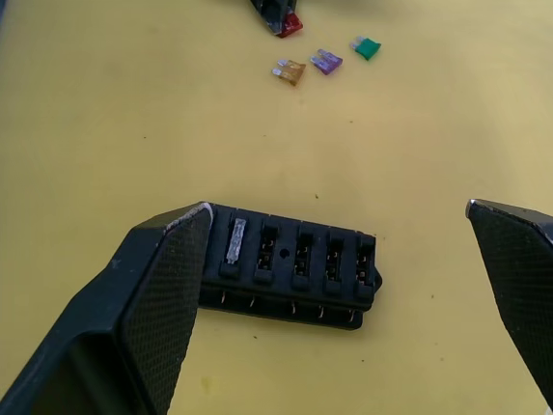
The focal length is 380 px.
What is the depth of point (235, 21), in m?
0.26
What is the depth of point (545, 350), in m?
0.07
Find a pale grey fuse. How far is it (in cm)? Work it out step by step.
Position in the image: (233, 239)
Edge pixels: (230, 263), (240, 219)
Span in the image = √((240 − 230)² + (263 − 219)²) = 45 px
True span ≈ 2.0 cm
Distance = focal length × true span / span in the image = 380 × 2.0 / 45 = 16.9 cm
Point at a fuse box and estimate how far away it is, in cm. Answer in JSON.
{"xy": [288, 262], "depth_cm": 17.6}
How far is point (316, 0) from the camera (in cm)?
28.8
